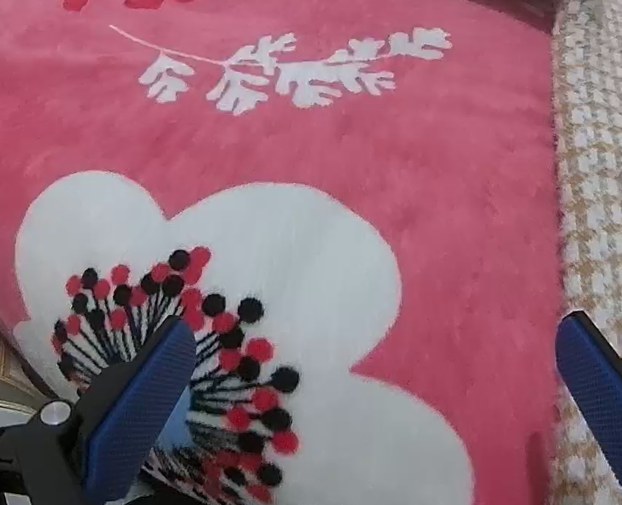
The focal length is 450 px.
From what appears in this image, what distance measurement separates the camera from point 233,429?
169 millimetres

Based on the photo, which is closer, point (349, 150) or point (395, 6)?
point (349, 150)

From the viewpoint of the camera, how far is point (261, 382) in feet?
0.562

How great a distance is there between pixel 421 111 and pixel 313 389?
5.67 inches

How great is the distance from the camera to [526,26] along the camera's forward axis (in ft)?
0.769

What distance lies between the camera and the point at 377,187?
0.200m

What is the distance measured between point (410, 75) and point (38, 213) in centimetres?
22.2

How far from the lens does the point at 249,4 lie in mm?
282

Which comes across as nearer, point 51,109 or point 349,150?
point 349,150

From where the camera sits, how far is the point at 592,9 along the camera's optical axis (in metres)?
0.199

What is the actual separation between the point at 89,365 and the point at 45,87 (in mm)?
202

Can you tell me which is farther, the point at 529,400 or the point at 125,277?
the point at 125,277

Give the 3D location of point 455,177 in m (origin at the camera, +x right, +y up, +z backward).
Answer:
(0.066, 0.034, -0.197)

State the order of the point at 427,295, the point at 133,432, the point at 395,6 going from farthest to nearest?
the point at 395,6 > the point at 427,295 > the point at 133,432

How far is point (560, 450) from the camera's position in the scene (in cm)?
13.6

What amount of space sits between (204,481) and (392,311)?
113 mm

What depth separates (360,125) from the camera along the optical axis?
0.710ft

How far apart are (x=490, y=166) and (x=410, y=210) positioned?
4.6cm

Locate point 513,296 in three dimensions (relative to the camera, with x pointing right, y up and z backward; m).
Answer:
(0.081, -0.020, -0.169)

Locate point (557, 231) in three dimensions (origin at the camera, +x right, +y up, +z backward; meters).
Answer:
(0.108, 0.007, -0.177)

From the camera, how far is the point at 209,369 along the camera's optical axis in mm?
176

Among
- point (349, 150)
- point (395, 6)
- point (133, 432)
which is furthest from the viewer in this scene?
point (395, 6)

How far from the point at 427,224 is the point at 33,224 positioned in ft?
0.684
